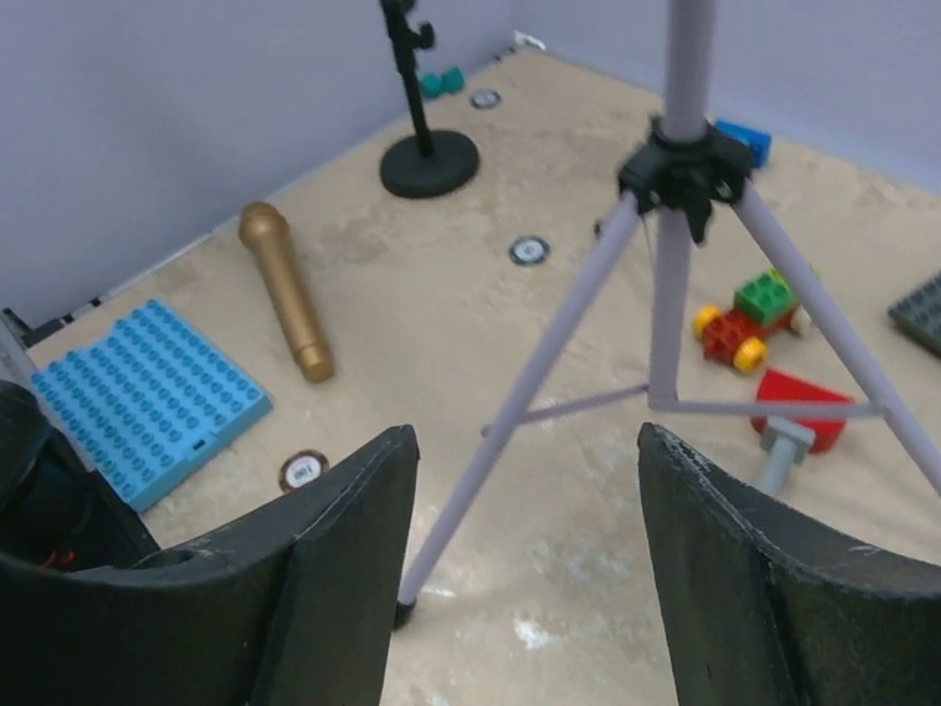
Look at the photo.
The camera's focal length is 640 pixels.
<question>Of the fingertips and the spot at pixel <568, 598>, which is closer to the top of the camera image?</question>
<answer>the fingertips</answer>
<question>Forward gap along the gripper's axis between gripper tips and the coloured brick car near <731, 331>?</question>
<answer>27.6 cm</answer>
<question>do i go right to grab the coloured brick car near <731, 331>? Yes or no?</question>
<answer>yes</answer>
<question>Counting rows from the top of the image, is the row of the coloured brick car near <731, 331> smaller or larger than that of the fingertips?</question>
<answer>smaller</answer>
